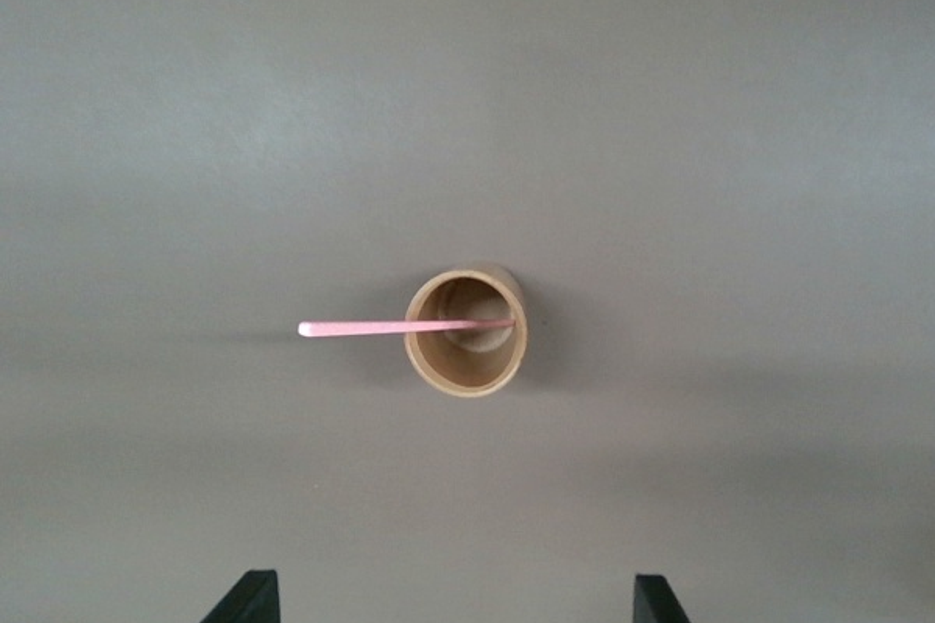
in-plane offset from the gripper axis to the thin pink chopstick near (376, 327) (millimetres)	left: 63, then up: 61
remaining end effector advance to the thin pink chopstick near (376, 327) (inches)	8.1
